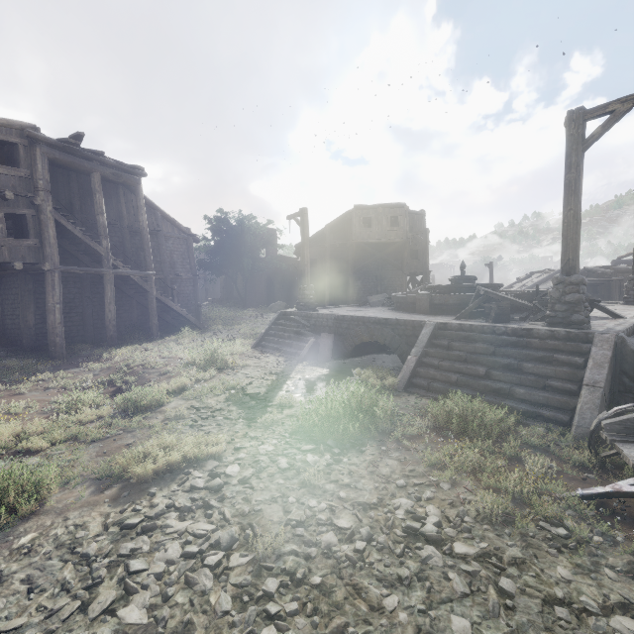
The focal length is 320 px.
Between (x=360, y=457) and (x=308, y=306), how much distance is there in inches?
402

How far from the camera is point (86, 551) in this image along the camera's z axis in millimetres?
3242

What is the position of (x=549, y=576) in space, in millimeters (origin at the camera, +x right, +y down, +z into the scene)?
(2097, 2338, 2861)

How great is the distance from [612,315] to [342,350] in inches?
323

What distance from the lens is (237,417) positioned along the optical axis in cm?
662

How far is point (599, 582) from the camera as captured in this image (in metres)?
2.78

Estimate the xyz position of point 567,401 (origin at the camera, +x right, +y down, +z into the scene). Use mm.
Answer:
(4565, 1546, 5785)

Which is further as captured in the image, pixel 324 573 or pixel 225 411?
pixel 225 411

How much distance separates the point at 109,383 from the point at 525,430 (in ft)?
40.0

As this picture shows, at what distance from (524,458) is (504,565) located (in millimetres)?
2200

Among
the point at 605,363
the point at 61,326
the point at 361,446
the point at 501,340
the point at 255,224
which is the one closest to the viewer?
the point at 361,446

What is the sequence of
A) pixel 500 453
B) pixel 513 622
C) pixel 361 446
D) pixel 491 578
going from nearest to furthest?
1. pixel 513 622
2. pixel 491 578
3. pixel 500 453
4. pixel 361 446

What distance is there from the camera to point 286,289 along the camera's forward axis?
43.8 m

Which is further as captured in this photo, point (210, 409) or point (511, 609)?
point (210, 409)

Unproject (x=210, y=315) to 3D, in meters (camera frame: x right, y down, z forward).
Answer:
(-8.51, -0.12, 25.33)

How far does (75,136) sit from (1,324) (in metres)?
9.91

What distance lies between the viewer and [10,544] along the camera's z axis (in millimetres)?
3408

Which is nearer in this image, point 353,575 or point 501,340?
point 353,575

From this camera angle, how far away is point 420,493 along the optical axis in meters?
4.04

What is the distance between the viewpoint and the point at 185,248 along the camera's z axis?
22.8 metres

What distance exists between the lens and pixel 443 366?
785cm

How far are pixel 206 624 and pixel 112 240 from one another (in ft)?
66.6

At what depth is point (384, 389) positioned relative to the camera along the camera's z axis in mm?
7793
